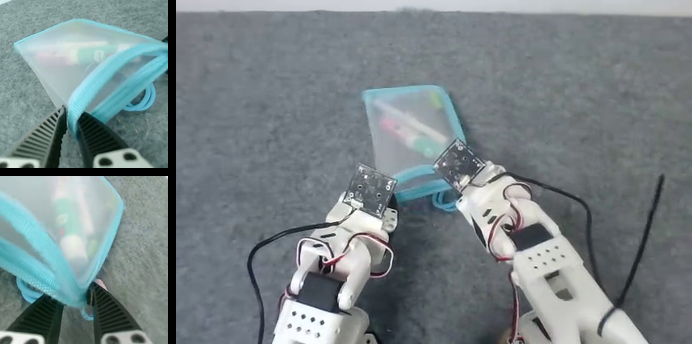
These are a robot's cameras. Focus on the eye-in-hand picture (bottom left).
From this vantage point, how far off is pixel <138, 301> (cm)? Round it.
Depth: 21 cm.
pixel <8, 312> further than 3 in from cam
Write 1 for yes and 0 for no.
1
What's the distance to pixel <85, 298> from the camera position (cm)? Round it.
Roughly 13 cm.
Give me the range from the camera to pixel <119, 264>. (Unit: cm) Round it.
That's 22 cm.
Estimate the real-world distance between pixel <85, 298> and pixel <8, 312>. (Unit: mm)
Roughly 82 mm.
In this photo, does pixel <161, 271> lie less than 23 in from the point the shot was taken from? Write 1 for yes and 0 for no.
1
